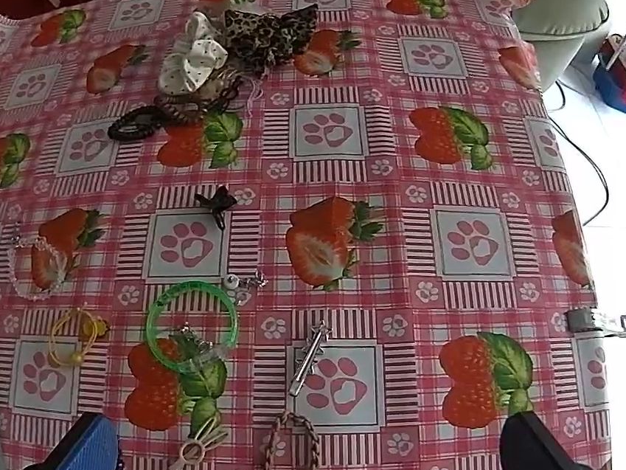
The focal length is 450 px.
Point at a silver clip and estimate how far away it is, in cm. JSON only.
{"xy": [320, 332], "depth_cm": 35.7}
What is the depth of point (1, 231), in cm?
40.6
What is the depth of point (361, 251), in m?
0.39
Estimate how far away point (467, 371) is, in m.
0.35
